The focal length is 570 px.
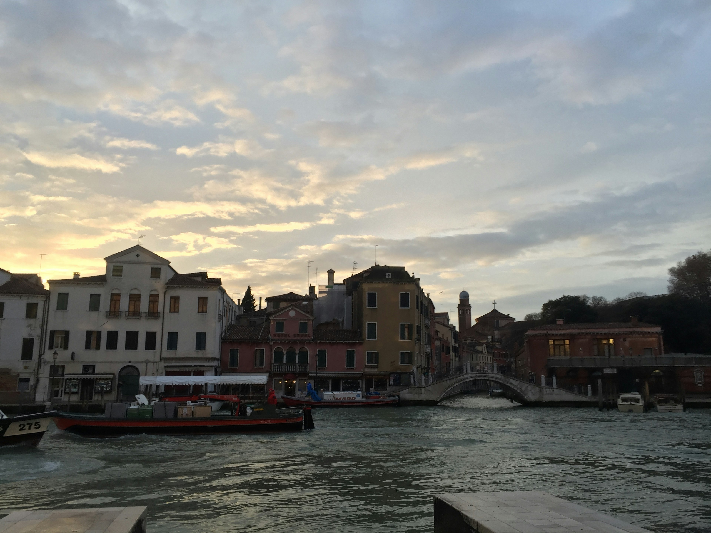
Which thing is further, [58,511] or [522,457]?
[522,457]

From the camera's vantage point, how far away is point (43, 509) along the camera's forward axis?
10852mm

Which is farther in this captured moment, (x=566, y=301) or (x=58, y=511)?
(x=566, y=301)

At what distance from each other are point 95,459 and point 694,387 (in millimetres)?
44409

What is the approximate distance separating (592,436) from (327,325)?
28.5m

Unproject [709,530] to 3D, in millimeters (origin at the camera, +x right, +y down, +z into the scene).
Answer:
(5857, 4369, 9508)

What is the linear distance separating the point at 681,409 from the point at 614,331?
11.7 meters

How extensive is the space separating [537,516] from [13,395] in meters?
36.1

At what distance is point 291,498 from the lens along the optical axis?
1167cm

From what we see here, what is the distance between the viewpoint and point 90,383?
37.9m

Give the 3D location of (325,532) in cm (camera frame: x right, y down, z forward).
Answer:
(-48, 427, 923)

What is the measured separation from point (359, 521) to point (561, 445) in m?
13.2

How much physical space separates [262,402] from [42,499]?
47.4 ft

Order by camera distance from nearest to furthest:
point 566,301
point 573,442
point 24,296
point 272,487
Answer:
point 272,487, point 573,442, point 24,296, point 566,301

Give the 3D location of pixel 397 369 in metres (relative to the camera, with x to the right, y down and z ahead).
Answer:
(3.30, 8.04, 44.78)

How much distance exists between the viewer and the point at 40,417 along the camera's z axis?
18.8m

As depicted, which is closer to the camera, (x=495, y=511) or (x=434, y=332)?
(x=495, y=511)

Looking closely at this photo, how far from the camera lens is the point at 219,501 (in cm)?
1149

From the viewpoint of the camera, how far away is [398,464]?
52.8 feet

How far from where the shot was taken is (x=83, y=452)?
18609mm

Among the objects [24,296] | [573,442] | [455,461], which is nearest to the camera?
[455,461]

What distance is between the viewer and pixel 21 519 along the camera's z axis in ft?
17.9

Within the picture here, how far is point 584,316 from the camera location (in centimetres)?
6706
